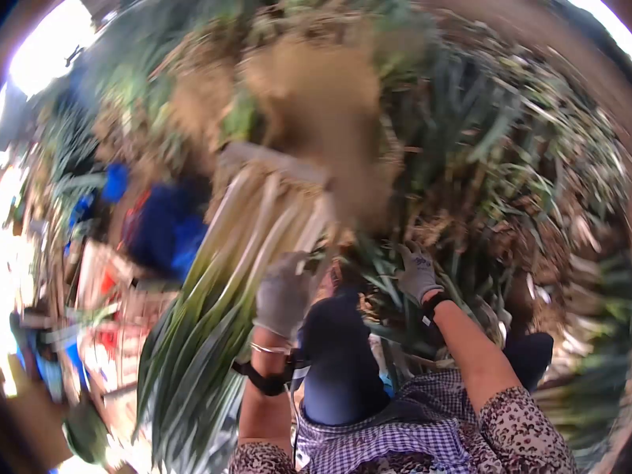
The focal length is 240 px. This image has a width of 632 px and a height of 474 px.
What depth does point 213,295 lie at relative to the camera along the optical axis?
54.9 centimetres

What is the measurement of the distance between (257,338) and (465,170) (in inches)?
30.03

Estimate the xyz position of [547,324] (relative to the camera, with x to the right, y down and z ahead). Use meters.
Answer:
(0.958, 0.374, 0.613)

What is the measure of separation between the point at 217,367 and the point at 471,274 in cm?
75.6

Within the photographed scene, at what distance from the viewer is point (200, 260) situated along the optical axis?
1.758 ft

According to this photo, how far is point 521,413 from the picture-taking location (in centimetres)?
13.4

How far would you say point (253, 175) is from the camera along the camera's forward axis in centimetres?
57.5

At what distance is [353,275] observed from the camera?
0.748 m

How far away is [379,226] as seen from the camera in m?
0.667

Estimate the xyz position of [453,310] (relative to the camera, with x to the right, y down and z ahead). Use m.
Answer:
(0.226, 0.123, 0.345)

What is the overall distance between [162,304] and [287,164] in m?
0.645

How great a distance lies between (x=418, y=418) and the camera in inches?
12.37

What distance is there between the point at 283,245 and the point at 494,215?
714 millimetres

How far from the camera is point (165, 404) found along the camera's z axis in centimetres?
36.4

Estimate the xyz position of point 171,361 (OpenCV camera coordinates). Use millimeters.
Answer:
(-323, 265, 410)

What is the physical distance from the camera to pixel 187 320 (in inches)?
18.50

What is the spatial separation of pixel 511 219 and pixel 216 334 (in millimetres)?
1024
